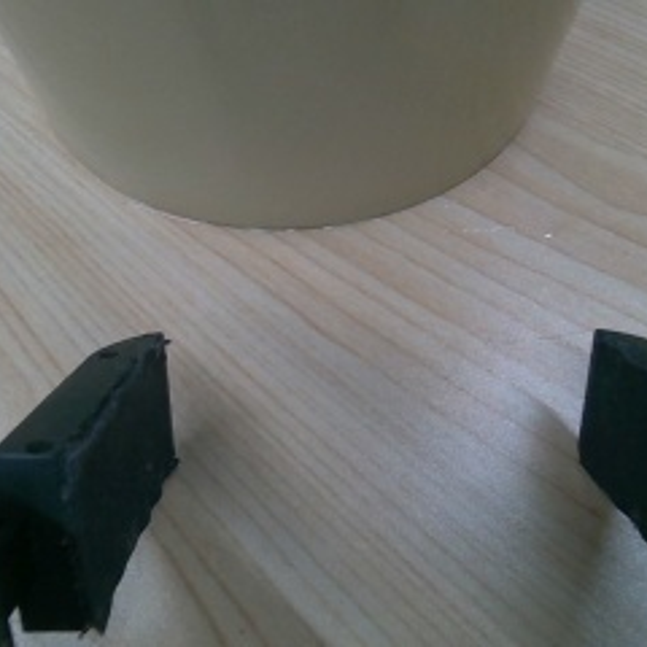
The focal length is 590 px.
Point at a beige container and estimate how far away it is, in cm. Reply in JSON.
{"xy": [265, 114], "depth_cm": 10.0}
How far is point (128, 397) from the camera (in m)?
0.070
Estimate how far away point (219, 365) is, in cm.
11.1
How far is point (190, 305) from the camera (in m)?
0.118
